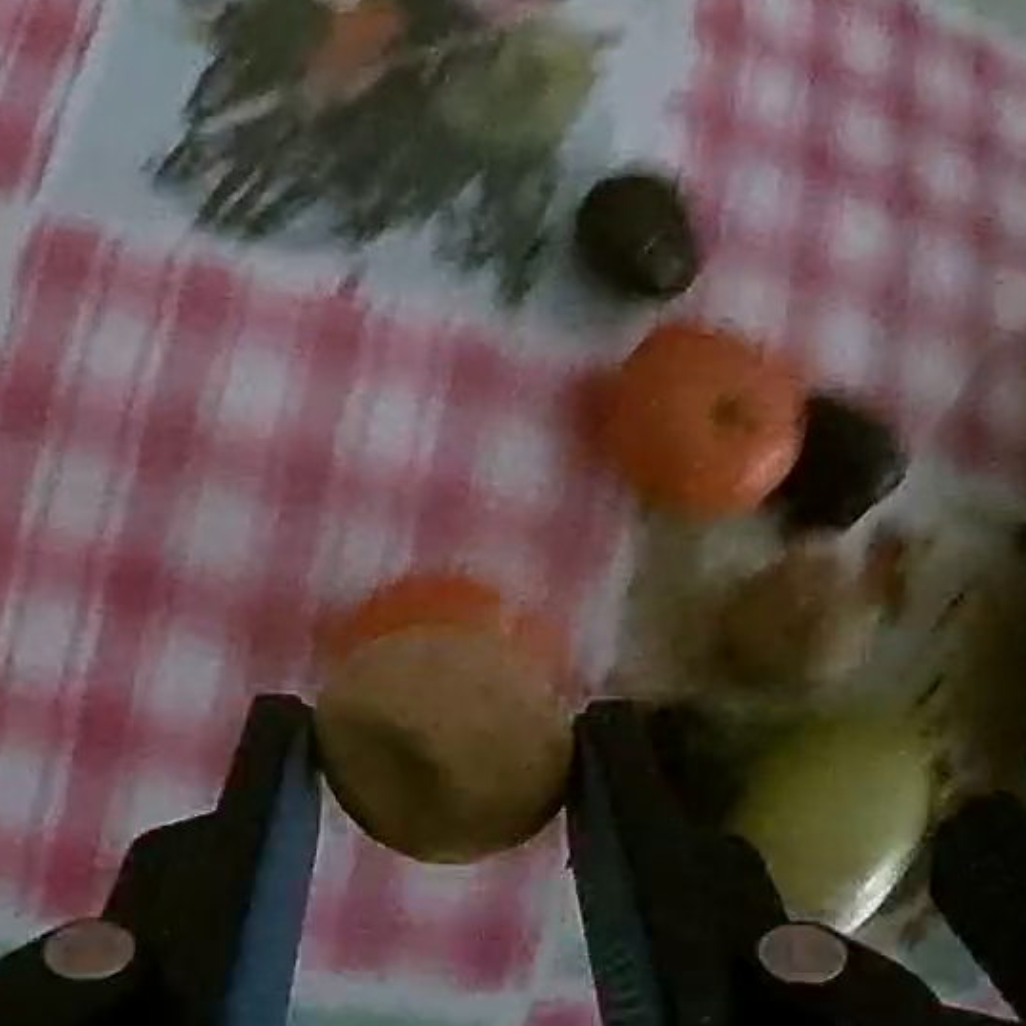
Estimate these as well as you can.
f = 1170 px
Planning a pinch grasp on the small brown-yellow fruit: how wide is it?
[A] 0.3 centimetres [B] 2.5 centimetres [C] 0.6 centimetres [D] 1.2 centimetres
B
